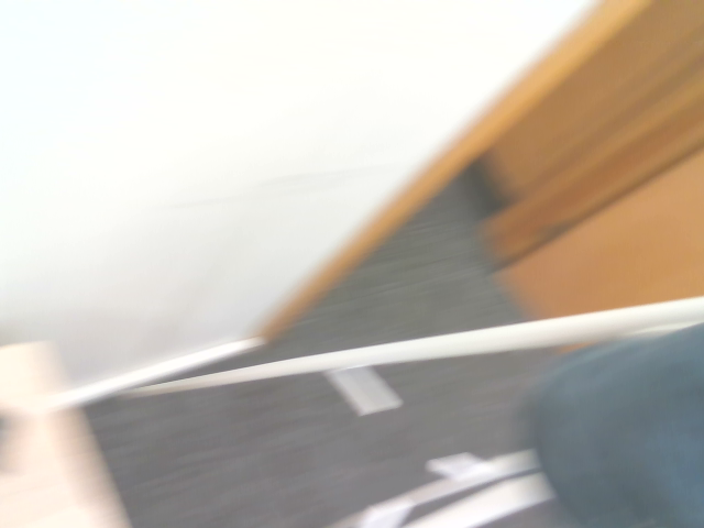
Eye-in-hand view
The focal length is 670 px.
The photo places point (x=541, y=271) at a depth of 71in.
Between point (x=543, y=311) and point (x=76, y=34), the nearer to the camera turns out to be point (x=76, y=34).
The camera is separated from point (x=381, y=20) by 21in.
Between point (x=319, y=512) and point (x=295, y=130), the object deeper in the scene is point (x=319, y=512).
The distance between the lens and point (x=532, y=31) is 26in.
